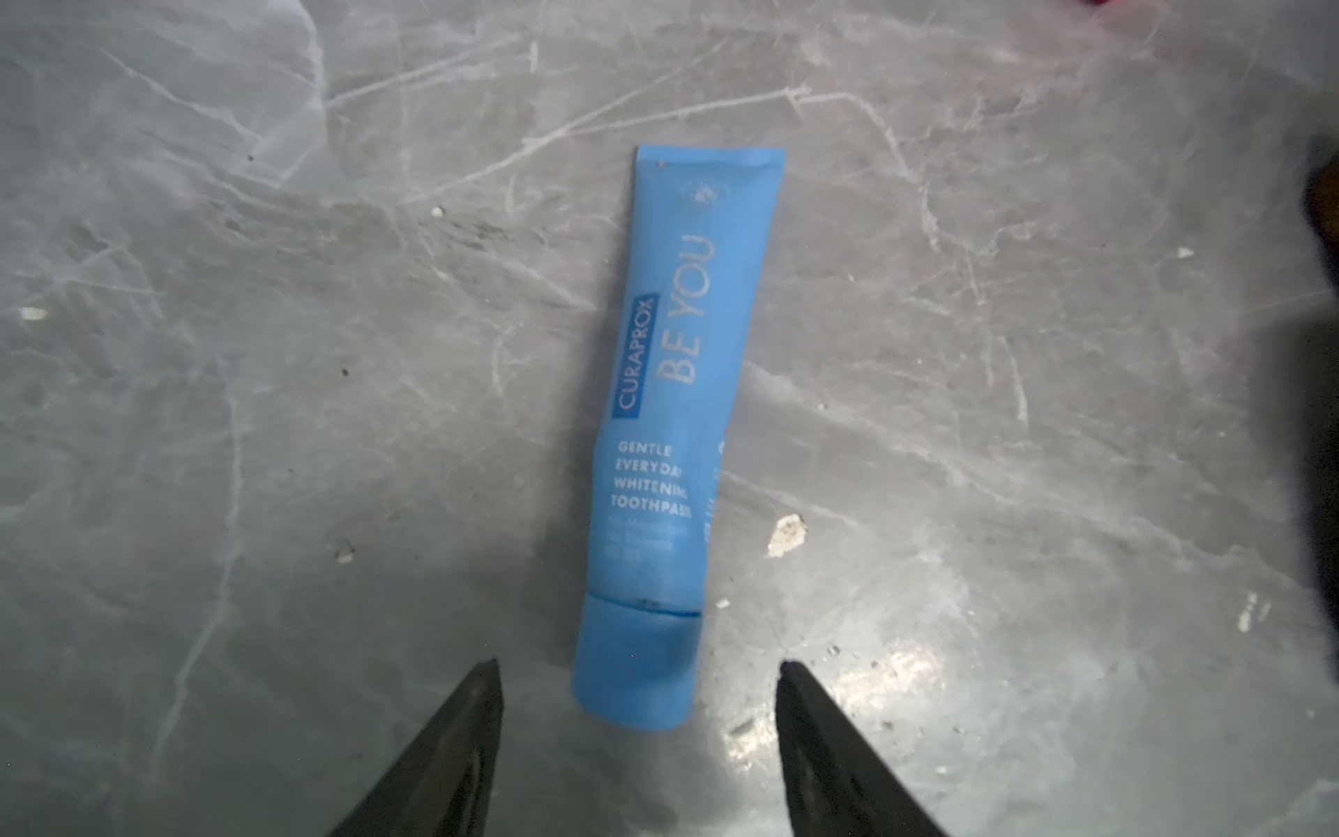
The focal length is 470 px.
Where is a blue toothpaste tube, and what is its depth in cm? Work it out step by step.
Location: (704, 196)
Endpoints: (615, 722), (712, 149)
Apparent span = sqrt((712 - 615)**2 + (722 - 149)**2) = 581 px
Actual span ~ 15.3 cm
Distance = focal length * actual span / apparent span = 470 * 15.3 / 581 = 12.4 cm
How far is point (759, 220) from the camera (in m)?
0.139
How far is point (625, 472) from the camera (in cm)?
11.6
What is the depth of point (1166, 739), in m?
0.134
